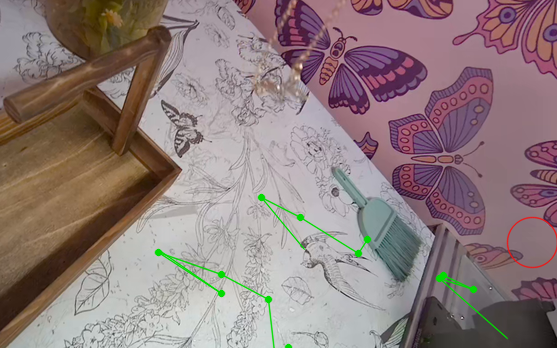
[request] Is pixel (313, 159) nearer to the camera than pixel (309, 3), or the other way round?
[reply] Pixel (313, 159).
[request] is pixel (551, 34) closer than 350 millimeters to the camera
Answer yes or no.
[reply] No.
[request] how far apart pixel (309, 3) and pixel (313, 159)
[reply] 326 millimeters.
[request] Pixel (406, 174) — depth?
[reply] 730 millimeters.
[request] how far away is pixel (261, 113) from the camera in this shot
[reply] 557 millimeters.
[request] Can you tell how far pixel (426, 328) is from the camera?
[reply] 503 millimeters.
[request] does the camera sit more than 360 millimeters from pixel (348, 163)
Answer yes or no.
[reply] Yes.
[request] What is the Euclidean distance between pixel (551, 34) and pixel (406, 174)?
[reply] 273 millimeters.
